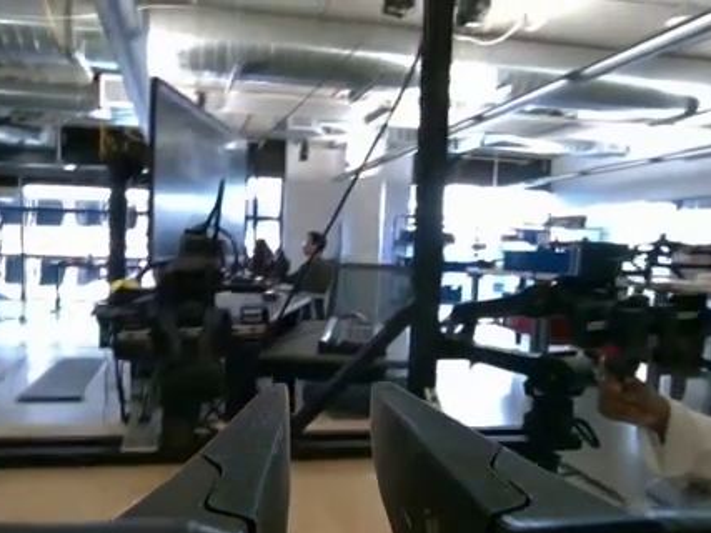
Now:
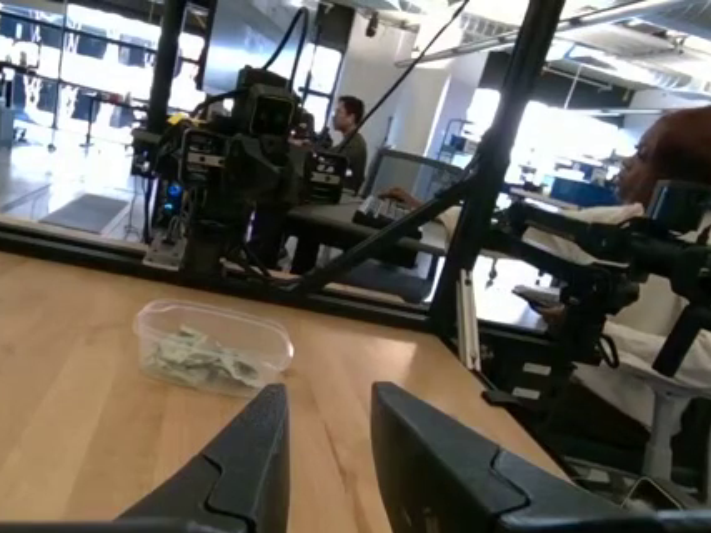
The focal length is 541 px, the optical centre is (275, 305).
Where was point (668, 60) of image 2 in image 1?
[569, 132]
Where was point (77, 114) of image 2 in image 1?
[44, 280]
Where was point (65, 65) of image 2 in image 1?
[27, 239]
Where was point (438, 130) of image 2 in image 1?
[387, 229]
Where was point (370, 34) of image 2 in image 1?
[304, 158]
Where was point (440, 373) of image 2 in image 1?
hidden
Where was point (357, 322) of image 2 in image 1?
[339, 460]
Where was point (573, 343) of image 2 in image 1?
[547, 433]
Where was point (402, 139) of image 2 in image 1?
[355, 244]
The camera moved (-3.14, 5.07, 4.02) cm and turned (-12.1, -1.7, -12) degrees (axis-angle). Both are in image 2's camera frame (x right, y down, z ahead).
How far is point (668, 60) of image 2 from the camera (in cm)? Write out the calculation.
Same point in image 1: (569, 132)
Lens distortion: small
With the camera's turn undone = (569, 132) rotated by (12.1, 1.7, 12) degrees = (662, 68)
Shift in y = 68 − 60 = 8 px, too small to triangulate
Estimated depth ≈ 434.4 cm
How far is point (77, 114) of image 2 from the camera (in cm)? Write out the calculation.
Same point in image 1: (44, 280)
Lens distortion: small
With the camera's turn undone = (44, 280) rotated by (12.1, 1.7, 12) degrees = (76, 116)
Shift in y = 116 − 114 = 2 px, too small to triangulate
Estimated depth ≈ 467.4 cm
